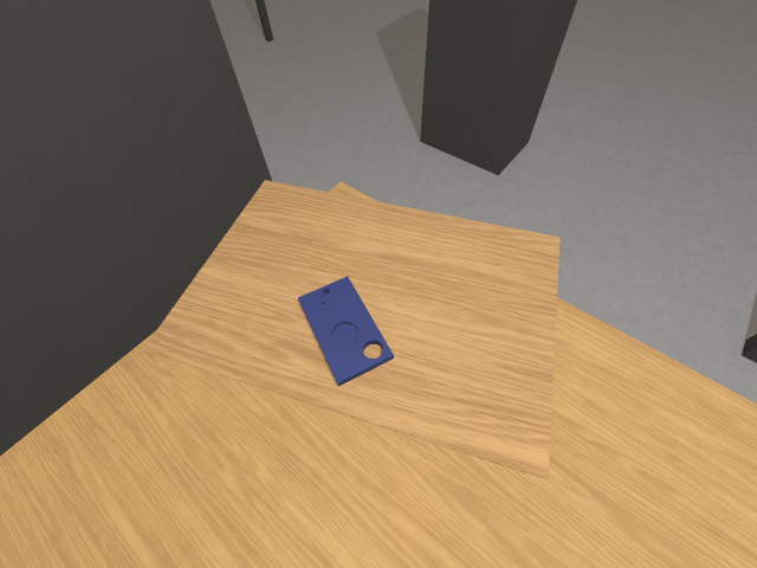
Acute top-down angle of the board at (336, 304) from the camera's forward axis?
approx. 24°
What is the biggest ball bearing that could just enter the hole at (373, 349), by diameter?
approx. 0.029m
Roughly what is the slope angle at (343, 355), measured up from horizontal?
approx. 0°
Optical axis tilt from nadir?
approx. 34°
